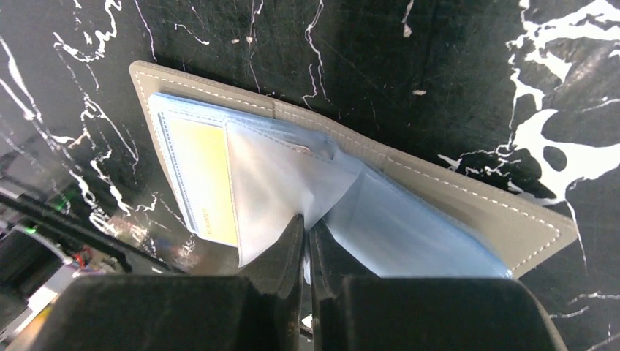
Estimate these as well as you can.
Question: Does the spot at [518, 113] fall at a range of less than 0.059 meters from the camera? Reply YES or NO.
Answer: NO

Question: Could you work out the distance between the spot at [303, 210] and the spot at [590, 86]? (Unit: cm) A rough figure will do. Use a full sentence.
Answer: The segment joining the spot at [303, 210] and the spot at [590, 86] has a length of 9 centimeters.

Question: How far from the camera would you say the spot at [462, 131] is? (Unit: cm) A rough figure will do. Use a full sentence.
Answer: From where the picture was taken, the spot at [462, 131] is about 9 centimeters away.

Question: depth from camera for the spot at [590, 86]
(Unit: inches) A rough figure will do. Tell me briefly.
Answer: The spot at [590, 86] is at a depth of 3 inches.

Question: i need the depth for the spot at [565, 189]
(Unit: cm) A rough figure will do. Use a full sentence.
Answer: From where the picture was taken, the spot at [565, 189] is about 10 centimeters away.

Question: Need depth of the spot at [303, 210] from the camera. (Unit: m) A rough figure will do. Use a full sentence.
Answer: The camera is separated from the spot at [303, 210] by 0.13 meters.

